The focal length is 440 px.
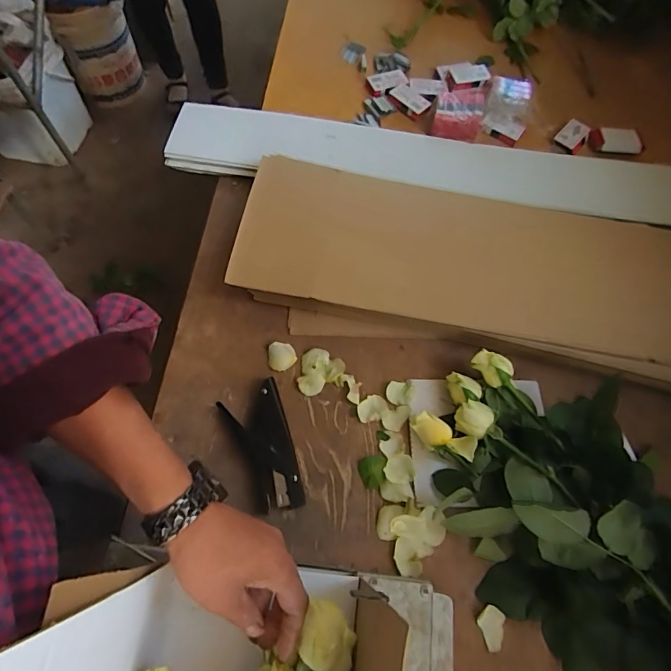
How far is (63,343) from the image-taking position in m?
0.306

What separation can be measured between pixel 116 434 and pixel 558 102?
92.2 centimetres

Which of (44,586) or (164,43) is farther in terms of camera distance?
(164,43)

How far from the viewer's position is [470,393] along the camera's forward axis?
52.7 cm

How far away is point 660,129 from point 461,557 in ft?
2.787

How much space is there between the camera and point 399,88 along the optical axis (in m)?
0.766

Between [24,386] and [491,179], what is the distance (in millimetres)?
705

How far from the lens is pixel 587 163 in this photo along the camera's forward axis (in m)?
0.750

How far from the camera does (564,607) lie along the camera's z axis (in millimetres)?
458

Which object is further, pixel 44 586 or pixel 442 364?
pixel 442 364

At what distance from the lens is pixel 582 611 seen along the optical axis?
0.460m

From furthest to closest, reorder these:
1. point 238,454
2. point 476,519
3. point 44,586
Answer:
point 238,454 → point 476,519 → point 44,586

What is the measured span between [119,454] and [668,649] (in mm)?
547

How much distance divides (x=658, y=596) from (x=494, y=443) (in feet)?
0.655

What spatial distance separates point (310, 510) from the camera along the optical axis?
50.0cm

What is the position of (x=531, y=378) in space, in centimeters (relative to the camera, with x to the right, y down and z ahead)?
(26.6, 5.8, 59.7)

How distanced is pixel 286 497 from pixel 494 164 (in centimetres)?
61.7

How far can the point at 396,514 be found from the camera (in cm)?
49.9

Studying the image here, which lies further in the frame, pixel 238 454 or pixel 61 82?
pixel 61 82

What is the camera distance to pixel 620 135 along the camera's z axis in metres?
0.748

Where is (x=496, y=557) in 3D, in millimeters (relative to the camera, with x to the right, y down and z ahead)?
(176, 243, 482)

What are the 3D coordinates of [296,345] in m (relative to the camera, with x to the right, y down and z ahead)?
(-0.052, 0.014, 0.582)

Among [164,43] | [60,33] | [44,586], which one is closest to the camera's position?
[44,586]
